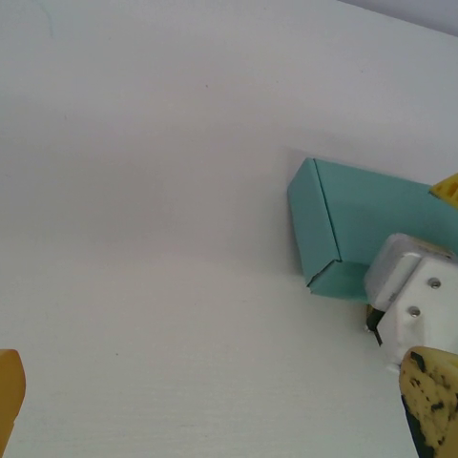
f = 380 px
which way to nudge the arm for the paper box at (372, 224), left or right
right
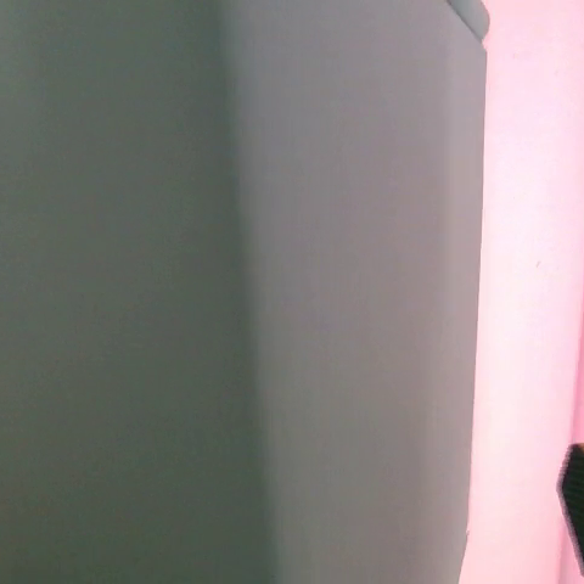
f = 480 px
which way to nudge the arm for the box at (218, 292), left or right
left
